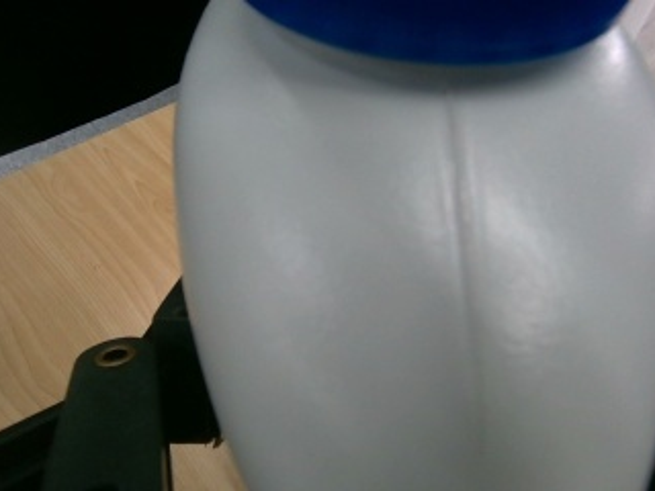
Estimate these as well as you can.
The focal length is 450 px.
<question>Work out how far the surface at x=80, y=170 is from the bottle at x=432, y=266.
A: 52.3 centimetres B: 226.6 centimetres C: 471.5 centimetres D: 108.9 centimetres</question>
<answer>A</answer>
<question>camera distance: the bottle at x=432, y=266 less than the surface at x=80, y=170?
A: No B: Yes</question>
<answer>B</answer>
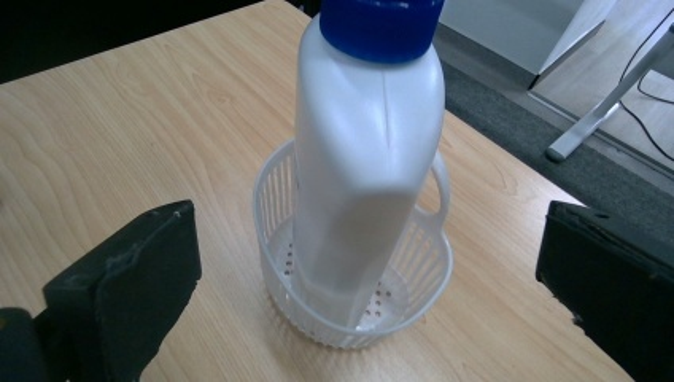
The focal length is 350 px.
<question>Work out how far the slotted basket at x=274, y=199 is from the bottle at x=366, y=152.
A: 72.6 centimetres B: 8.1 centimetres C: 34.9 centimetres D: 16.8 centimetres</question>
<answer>D</answer>
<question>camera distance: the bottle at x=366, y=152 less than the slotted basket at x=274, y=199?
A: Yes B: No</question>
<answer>A</answer>
